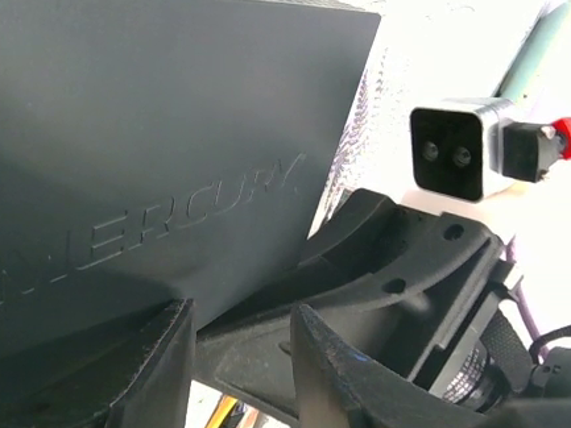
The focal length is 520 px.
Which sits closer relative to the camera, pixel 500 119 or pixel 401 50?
pixel 500 119

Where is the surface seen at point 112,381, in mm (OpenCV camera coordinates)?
(-29, 28, 83)

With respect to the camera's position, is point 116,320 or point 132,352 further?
point 116,320

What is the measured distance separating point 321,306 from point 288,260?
0.097 feet

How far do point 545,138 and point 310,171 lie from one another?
107mm

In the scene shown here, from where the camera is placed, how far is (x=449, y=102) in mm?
247

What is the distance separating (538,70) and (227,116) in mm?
559

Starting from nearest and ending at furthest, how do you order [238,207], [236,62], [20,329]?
[20,329], [236,62], [238,207]

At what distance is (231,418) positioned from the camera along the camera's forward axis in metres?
0.299

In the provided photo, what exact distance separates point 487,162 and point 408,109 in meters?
0.119

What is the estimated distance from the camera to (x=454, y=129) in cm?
23.5

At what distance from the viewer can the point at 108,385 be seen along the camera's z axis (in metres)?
0.081

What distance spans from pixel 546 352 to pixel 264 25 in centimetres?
22.6

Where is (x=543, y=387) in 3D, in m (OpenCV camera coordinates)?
(0.114, 0.077, 0.232)

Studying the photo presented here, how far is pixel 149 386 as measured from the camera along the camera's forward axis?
0.082m

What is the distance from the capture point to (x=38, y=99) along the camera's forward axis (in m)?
0.079

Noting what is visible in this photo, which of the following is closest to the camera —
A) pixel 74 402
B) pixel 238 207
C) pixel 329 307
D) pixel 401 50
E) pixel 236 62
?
pixel 74 402

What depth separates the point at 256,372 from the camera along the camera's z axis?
0.575 feet

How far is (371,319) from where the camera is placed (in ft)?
0.638

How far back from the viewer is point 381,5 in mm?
234

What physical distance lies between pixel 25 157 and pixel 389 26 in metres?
0.209

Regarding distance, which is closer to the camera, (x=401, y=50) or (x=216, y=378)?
(x=216, y=378)

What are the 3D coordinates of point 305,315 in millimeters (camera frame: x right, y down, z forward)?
(5, 25, 127)
